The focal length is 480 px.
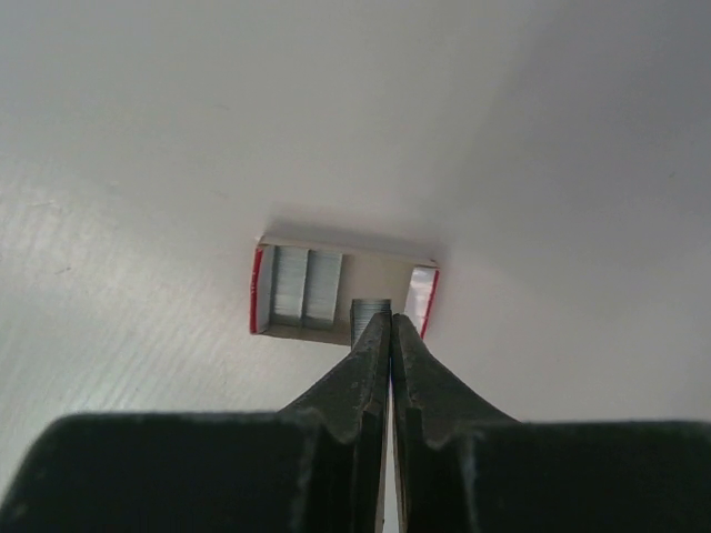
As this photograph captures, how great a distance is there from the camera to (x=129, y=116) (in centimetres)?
16.9

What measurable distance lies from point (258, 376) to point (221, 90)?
11.4 cm

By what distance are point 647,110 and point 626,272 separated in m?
0.064

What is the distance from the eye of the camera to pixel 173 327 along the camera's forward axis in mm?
198

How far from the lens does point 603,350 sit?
0.660ft

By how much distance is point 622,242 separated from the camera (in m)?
0.183

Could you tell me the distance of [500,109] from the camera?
16.6 centimetres

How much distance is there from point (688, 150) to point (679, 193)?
0.017 metres

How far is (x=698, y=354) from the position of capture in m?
0.202

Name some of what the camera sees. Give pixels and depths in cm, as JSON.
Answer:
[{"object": "red-edged box", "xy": [256, 291], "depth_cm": 18.2}]

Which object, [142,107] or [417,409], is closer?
[417,409]

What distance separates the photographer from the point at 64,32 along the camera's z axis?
0.160m

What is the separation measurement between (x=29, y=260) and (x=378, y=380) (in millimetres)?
161

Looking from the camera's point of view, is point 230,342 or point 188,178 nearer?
point 188,178

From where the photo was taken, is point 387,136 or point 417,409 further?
point 387,136

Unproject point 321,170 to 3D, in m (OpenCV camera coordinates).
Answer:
(-0.012, -0.035, 0.175)

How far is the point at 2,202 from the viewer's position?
180 millimetres

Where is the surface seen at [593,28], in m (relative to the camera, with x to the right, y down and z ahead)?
(0.082, -0.082, 0.156)
